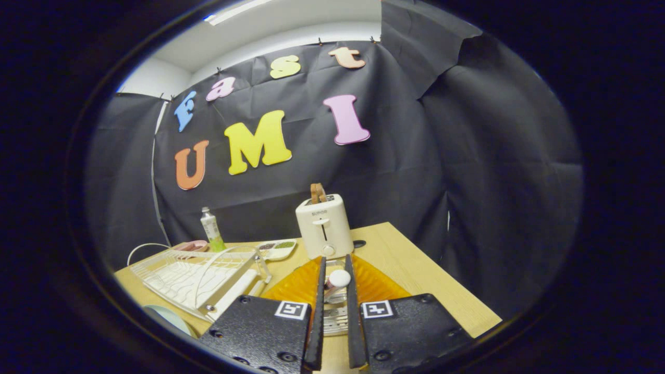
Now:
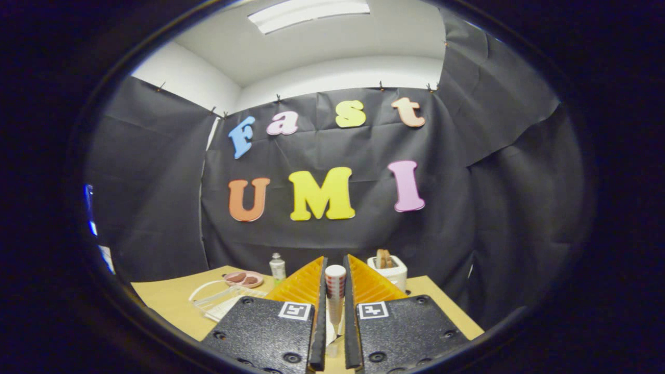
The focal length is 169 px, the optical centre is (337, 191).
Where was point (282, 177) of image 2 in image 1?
[219, 135]
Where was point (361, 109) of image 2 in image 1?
[297, 61]
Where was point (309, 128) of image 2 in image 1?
[244, 86]
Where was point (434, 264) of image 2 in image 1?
[397, 208]
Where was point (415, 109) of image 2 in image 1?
[354, 55]
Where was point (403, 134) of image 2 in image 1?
[340, 75]
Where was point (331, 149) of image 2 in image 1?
[264, 98]
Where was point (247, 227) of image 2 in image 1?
[193, 194]
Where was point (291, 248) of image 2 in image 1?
[233, 205]
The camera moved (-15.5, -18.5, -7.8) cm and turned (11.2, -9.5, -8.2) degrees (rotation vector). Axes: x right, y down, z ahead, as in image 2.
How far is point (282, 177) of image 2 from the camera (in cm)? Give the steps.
Match in image 1: (219, 135)
Lens distortion: too large to triangulate
Depth by eye ≈ 91.8 cm
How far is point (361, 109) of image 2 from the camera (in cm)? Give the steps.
Match in image 1: (297, 61)
Lens distortion: too large to triangulate
Depth by eye ≈ 97.4 cm
